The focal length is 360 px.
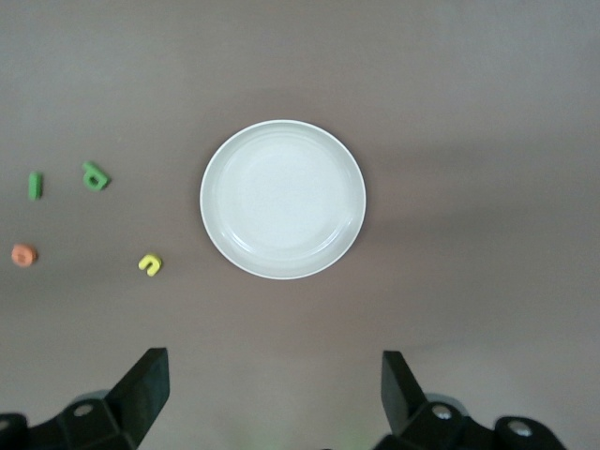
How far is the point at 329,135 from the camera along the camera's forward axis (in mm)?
408

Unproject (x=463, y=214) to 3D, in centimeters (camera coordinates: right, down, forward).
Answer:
(21.1, -1.6, 47.3)

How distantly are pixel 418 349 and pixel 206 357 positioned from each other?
0.316 meters

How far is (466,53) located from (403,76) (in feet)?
0.245

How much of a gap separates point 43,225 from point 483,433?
1.716 feet

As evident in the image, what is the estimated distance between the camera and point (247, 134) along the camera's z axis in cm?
40.8

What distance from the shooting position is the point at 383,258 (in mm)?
490

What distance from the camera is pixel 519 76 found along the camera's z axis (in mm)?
419

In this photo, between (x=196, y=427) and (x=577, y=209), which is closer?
(x=577, y=209)

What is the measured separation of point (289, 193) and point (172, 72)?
0.625 feet

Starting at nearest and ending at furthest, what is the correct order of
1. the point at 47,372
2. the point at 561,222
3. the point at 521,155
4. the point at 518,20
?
the point at 518,20 → the point at 521,155 → the point at 561,222 → the point at 47,372

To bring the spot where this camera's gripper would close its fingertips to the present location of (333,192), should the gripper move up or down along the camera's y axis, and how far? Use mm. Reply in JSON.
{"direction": "up", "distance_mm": 102}

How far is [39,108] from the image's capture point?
41.0 cm

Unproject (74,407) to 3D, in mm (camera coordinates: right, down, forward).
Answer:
(-67, 53, 106)

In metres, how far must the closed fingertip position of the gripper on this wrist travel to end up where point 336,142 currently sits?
0.298

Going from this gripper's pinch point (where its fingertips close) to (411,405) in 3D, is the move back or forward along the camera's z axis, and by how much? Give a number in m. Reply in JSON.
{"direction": "back", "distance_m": 0.051}

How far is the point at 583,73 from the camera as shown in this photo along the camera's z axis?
0.421 metres

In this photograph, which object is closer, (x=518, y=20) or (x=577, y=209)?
(x=518, y=20)

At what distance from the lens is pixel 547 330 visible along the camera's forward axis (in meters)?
0.539

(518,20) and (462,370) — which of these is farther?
(462,370)

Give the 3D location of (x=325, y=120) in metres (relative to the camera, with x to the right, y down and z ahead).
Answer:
(0.028, -0.125, 0.427)

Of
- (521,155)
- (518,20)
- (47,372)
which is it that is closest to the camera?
(518,20)

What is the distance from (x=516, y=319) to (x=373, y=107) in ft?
1.233

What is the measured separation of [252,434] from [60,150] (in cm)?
50.5

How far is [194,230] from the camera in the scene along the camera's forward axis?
1.530 ft

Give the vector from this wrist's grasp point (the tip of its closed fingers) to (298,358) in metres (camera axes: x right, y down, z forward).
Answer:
(0.005, 0.138, 0.377)

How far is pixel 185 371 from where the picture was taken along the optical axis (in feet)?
1.779
